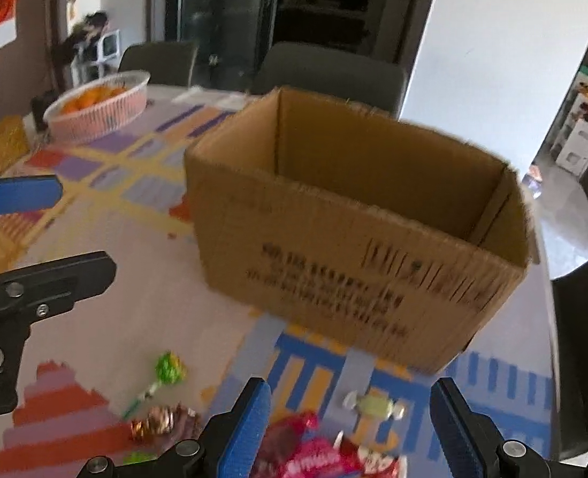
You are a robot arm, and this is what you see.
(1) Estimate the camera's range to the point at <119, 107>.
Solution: 22.0 inches from the camera.
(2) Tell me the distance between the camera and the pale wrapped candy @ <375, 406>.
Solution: I'd estimate 8.9 inches.
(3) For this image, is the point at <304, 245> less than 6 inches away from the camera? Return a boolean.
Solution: false
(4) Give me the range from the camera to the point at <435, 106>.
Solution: The point at <435, 106> sits about 46.5 inches away.
